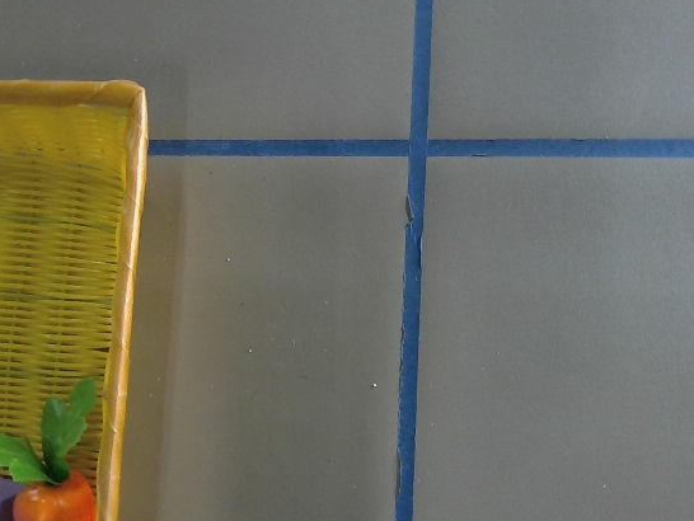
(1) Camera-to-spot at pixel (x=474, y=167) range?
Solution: 13.6 inches
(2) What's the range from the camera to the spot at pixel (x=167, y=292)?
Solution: 14.3 inches
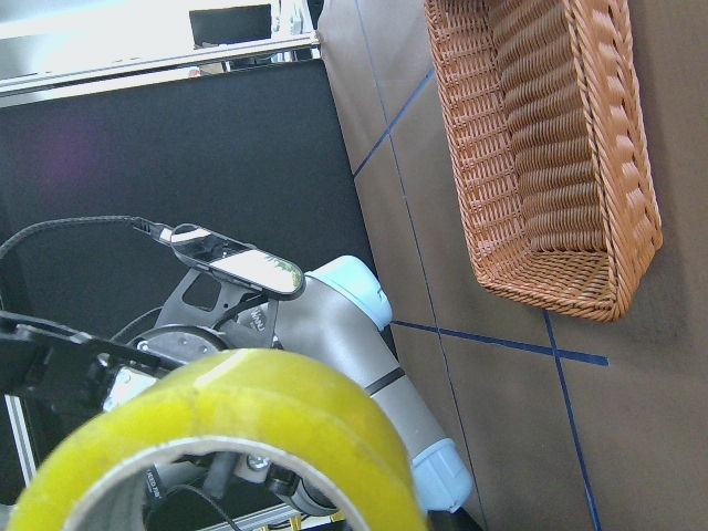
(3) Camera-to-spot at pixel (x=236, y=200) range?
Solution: 53.4 inches
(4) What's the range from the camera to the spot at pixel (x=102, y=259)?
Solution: 50.5 inches
